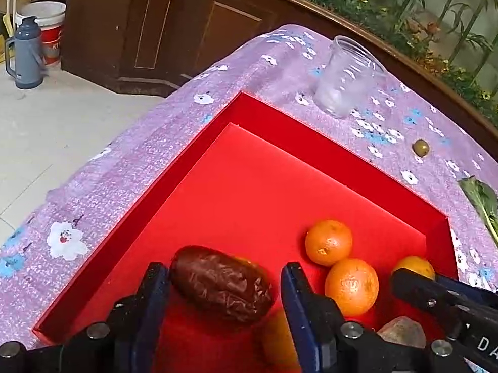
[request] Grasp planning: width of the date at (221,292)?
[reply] 0.028 m
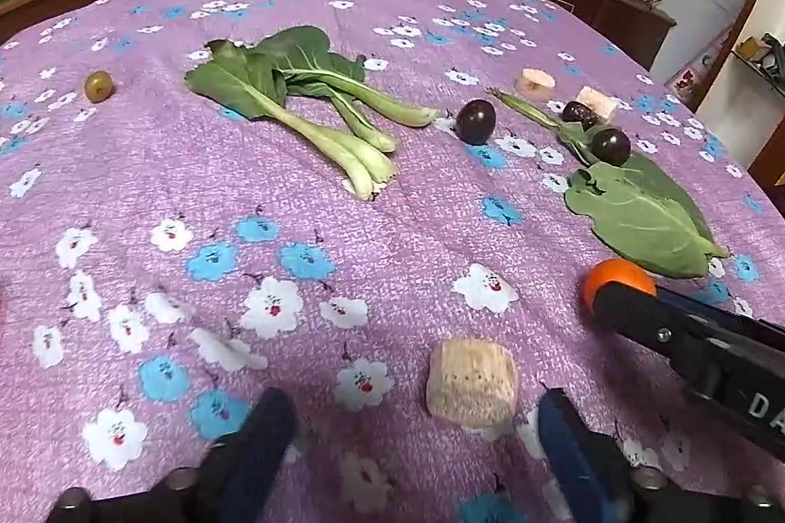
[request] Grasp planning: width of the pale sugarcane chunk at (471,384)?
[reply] 0.030 m
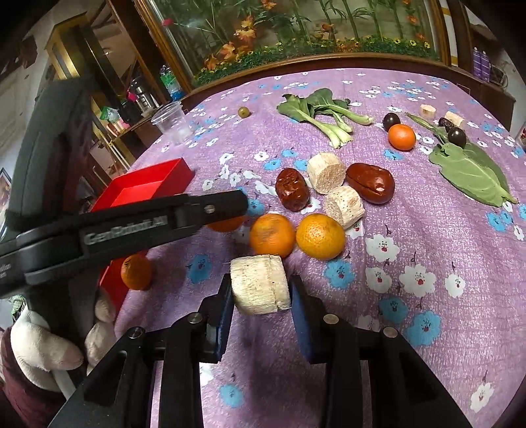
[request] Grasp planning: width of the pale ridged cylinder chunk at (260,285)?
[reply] 0.032 m
